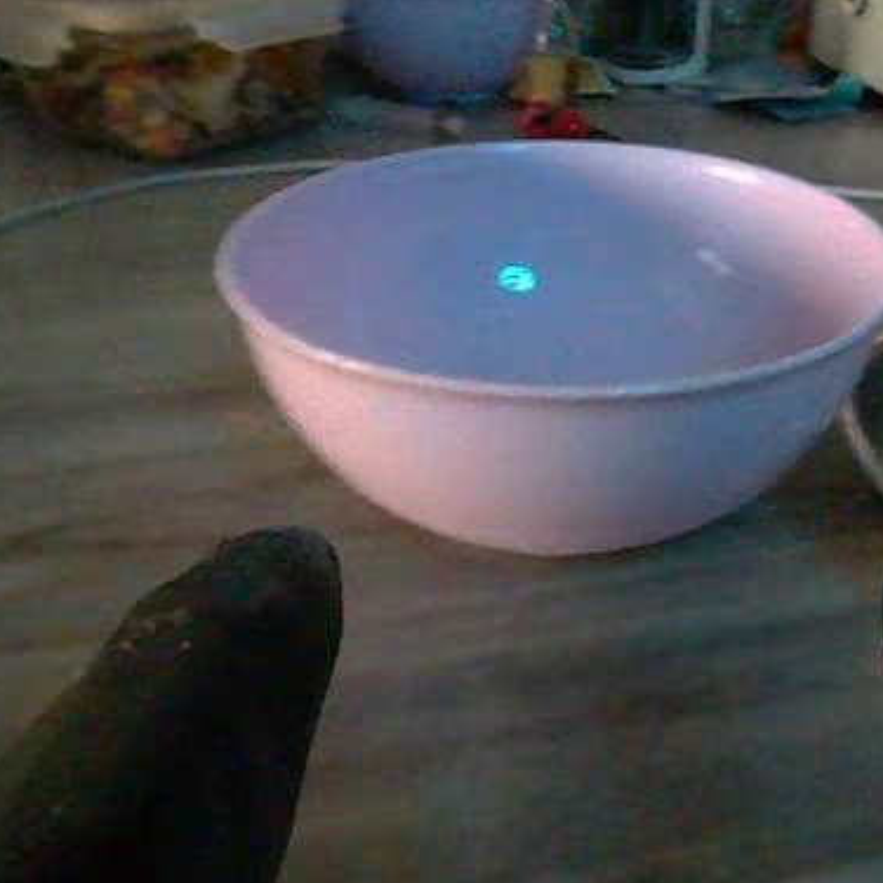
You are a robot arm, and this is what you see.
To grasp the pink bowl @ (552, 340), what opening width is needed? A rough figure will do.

113 mm

